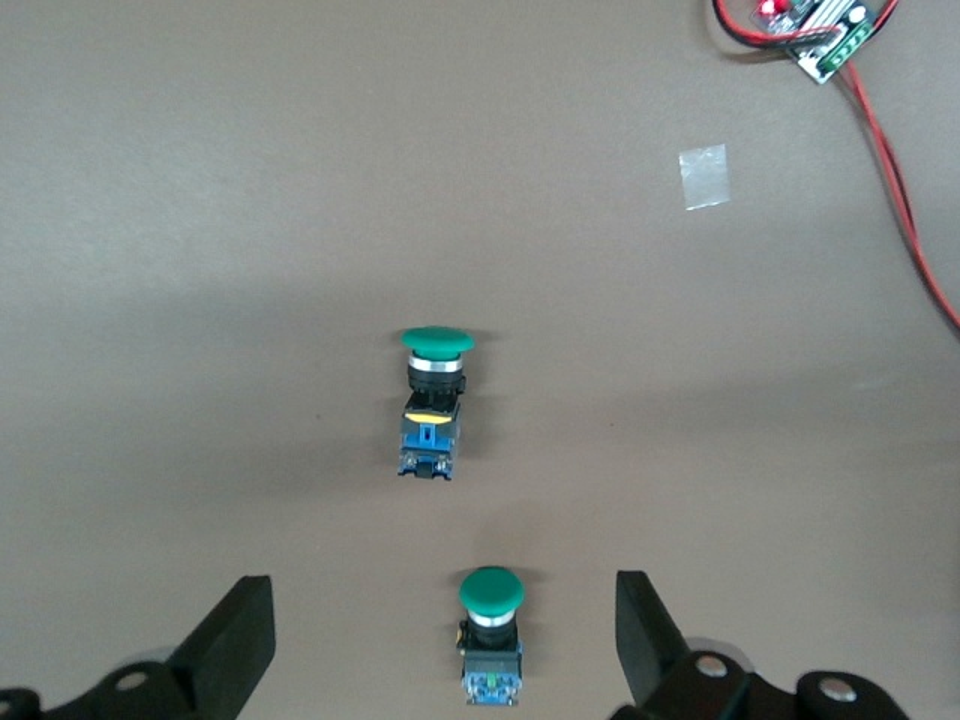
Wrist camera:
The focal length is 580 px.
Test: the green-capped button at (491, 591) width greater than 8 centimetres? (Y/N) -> N.
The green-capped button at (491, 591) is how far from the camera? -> Close to 0.343 metres.
